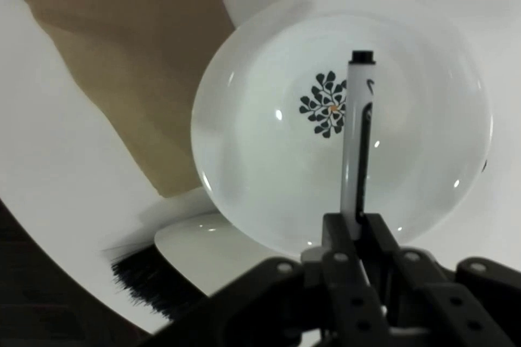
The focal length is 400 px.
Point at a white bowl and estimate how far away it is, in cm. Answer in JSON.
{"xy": [267, 156], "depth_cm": 23.2}
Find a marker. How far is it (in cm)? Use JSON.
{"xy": [361, 64], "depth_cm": 14.3}
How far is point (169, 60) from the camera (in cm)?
23.1
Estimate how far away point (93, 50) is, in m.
0.232
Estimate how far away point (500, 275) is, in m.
0.116
